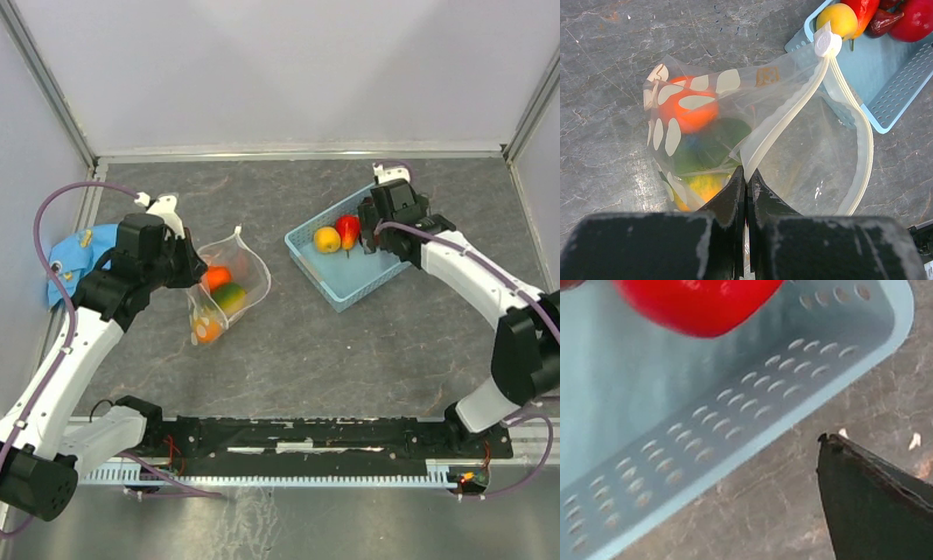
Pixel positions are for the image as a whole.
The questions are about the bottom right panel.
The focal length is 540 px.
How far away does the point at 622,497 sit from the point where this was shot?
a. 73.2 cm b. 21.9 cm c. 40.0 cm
b. 21.9 cm

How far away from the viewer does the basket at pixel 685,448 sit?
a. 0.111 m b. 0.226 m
b. 0.226 m

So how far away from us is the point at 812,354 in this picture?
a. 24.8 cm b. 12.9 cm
a. 24.8 cm

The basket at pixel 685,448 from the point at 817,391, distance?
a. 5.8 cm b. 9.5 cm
a. 5.8 cm

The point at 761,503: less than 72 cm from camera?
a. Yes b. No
a. Yes

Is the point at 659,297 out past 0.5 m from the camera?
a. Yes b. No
b. No

